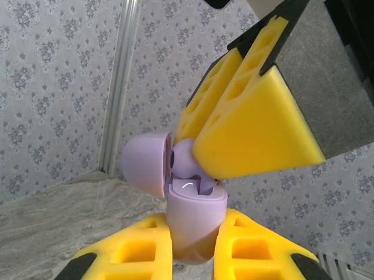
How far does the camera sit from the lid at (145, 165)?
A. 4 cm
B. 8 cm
B
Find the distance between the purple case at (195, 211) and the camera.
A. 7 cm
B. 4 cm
A
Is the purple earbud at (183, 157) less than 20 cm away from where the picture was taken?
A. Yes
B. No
A
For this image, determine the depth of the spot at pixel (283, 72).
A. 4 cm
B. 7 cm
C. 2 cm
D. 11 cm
B
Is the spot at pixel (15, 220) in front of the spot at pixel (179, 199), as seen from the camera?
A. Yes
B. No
B
